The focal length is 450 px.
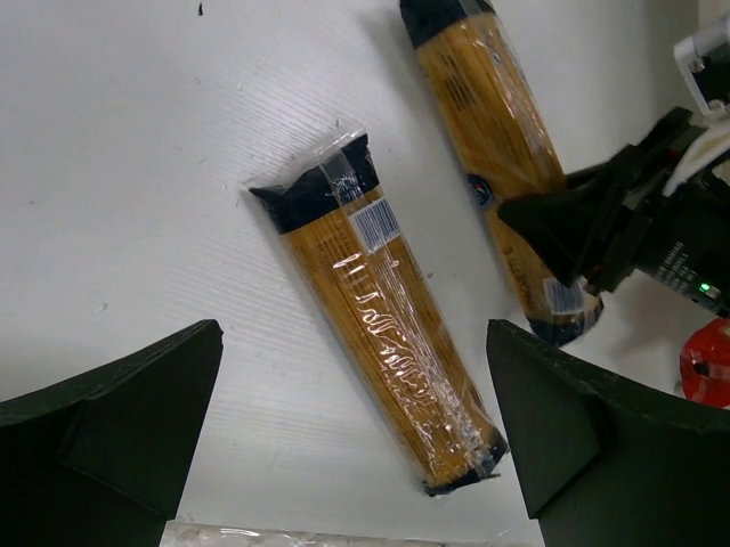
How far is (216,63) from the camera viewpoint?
10.13 inches

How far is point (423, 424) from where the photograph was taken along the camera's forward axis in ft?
1.040

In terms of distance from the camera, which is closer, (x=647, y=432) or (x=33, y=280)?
(x=647, y=432)

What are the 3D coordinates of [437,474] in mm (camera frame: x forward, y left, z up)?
(331, -52, -145)

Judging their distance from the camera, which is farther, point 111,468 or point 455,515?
point 455,515

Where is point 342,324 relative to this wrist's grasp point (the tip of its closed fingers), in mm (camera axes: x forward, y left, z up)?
(140, 11, -12)

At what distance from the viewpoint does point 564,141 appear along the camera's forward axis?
40.0 cm

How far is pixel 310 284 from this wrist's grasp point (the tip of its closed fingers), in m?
0.143

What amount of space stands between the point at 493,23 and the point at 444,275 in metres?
0.174

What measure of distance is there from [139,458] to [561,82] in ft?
1.399

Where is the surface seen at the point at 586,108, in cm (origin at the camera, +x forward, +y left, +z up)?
(41.1, -20.3, 15.9)

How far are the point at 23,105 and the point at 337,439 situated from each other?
268 millimetres

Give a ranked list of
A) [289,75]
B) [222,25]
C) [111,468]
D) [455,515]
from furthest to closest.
[455,515], [289,75], [222,25], [111,468]

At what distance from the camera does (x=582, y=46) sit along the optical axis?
1.316 feet

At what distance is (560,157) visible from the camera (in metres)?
0.399

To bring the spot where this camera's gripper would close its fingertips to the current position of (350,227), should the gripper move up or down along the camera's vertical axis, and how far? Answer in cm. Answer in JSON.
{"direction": "up", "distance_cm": 4.8}

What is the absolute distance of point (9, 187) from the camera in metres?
0.218

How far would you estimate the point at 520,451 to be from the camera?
0.116 metres

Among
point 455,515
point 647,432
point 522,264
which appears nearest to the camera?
point 647,432

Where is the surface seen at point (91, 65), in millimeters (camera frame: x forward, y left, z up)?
(229, 144, 112)

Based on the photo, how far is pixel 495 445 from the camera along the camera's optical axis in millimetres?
350

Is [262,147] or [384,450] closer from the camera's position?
[262,147]

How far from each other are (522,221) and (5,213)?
296 millimetres

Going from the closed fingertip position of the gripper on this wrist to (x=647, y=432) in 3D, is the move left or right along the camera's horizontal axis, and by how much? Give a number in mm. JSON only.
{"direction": "right", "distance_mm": 44}

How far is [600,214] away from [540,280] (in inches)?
3.63

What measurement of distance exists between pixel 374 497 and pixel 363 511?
0.013m

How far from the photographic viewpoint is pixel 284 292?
0.290 meters
